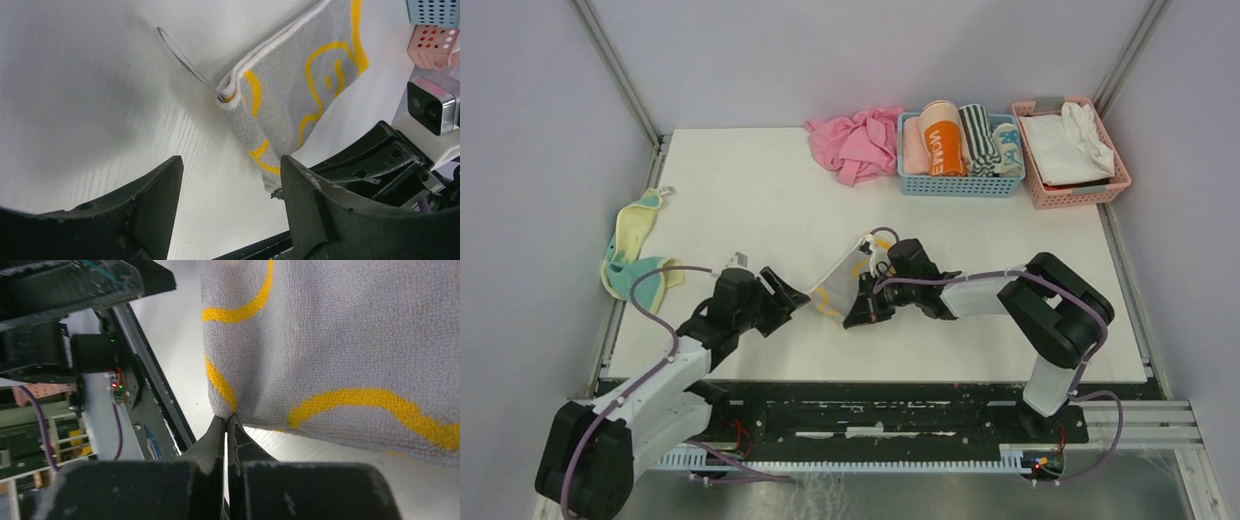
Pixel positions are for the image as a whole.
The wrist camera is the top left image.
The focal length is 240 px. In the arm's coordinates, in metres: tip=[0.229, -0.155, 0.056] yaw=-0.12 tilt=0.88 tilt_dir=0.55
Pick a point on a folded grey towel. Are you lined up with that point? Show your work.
Folded grey towel: at (303, 81)
Going straight down, the gripper lands at: (187, 137)
Gap right in the image ≈ 0.151 m
Gap up in the image ≈ 0.024 m
Image right, in the arm's axes = (cos(yaw), sin(yaw)) = (cos(-0.12), sin(-0.12)) = (0.993, -0.120)
Image up, in the arm's axes = (-sin(yaw), cos(yaw)) = (0.120, 0.993)
Move = gap right × image right + gap up × image up = 0.151 × (0.993, -0.120) + 0.024 × (0.120, 0.993) = (0.153, 0.006) m
New position = tip + move = (0.229, -0.155) + (0.153, 0.006) = (0.382, -0.149) m
Distance to move = √(0.153² + 0.006²) = 0.153 m
Lined up (within 0.02 m)? 0.153 ≥ 0.02, so no
